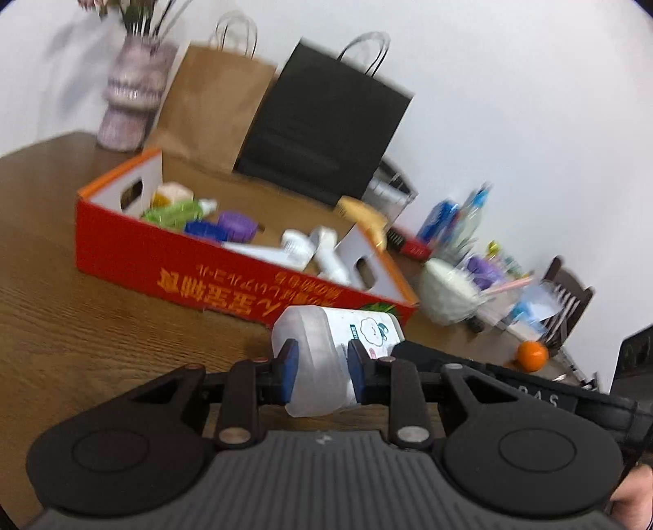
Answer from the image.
Operator: camera-to-point (554, 163) minus camera-to-point (280, 183)?
Robot: 17.2 cm
Operator: Please estimate how far point (554, 163) lies from point (280, 183).
Robot: 88.3 cm
Operator: Along the viewing direction, how far away is point (94, 350)?
Robot: 16.5 cm
Operator: How much larger is the depth of point (577, 345) than that of point (224, 107)?
Robot: 61.4 cm
Operator: depth of point (264, 69)
Robot: 49.9 cm
Operator: What's the camera depth reading for point (311, 252)?
Robot: 42.2 cm
